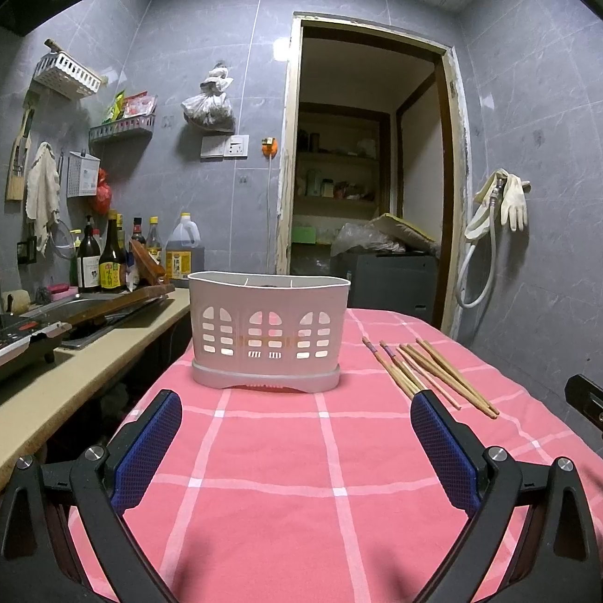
### Suppose the image is cut down the middle and the two halves trade places. Would the glove then sit in the right-hand half?
no

### Suppose the glove gets bumped rightward in the photo. Does that move it toward the centre?
no

